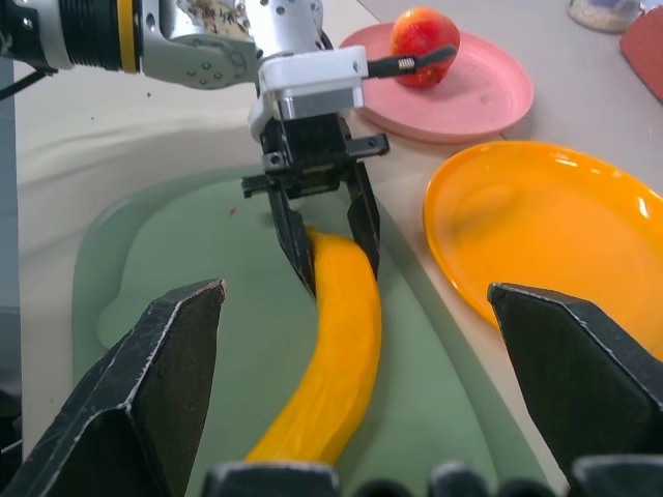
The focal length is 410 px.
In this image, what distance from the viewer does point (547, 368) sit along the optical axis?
80mm

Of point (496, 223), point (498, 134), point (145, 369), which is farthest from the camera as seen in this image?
point (498, 134)

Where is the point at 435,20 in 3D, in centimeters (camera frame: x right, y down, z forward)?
(9.8, -20.7, 37.0)

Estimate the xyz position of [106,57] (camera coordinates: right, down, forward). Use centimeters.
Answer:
(-13.3, -11.5, 24.4)

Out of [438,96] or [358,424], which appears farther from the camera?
[438,96]

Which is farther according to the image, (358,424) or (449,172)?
(449,172)

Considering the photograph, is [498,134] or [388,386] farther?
[498,134]

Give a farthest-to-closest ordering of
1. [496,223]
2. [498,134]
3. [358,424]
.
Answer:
[498,134]
[496,223]
[358,424]

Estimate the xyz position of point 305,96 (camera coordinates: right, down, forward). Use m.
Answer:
(-0.010, -0.072, 0.194)

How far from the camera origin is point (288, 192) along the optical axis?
0.253m

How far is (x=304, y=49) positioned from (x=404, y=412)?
20.7 cm

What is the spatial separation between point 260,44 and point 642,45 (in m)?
0.492

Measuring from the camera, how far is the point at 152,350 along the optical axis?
6.6cm

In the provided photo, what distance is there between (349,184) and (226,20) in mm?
122

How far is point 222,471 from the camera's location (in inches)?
1.95

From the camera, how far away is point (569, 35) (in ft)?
1.744

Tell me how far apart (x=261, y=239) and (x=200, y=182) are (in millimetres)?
73

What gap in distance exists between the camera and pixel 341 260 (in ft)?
0.766

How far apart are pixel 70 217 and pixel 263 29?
0.178 metres

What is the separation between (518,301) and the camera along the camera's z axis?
0.090m

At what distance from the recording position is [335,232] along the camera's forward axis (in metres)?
0.281

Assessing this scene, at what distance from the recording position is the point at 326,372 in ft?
0.639

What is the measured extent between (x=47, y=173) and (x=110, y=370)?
30.2 centimetres
